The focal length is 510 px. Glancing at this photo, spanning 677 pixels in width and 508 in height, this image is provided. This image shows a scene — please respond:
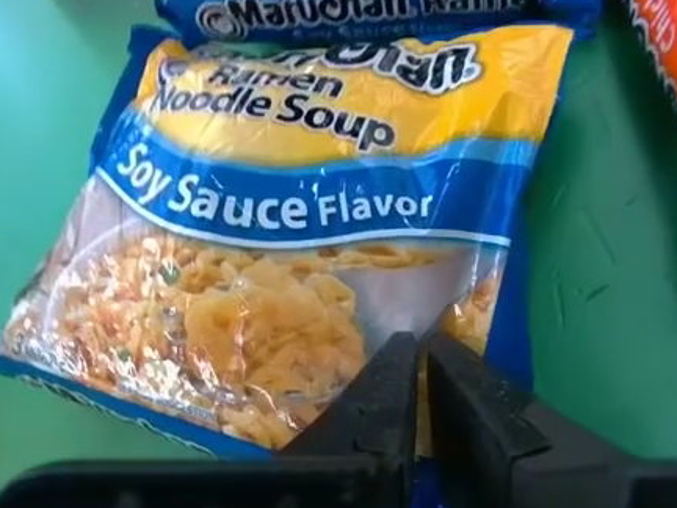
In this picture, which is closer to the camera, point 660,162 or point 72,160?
point 660,162

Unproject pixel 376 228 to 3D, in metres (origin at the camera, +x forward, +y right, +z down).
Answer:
(0.104, 0.008, -0.005)

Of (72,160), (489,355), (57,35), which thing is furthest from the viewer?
(57,35)

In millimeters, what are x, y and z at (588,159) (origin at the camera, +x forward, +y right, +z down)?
(121, 61, -23)

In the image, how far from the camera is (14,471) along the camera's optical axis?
0.154m

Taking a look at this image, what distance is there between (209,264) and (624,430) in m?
0.091

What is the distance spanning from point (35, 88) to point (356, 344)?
228 mm

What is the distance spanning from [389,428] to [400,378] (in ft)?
0.053

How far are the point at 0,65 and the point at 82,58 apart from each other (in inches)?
2.50

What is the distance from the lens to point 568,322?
0.107 m

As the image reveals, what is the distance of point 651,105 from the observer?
0.120 metres

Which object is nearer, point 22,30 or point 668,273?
point 668,273

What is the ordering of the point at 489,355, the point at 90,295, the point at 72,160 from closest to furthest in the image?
the point at 489,355
the point at 90,295
the point at 72,160

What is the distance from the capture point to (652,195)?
111 mm

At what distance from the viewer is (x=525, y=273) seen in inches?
4.10

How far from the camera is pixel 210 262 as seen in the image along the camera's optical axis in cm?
11.2

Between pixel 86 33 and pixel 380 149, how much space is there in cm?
20.8

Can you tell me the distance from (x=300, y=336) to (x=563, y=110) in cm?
9.0

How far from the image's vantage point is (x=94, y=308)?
0.396 feet

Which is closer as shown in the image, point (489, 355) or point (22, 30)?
point (489, 355)

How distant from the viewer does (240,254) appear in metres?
0.111

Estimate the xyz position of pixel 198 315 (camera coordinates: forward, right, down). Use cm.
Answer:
(10.8, -2.9, 1.3)

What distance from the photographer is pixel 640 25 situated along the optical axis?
0.375 ft
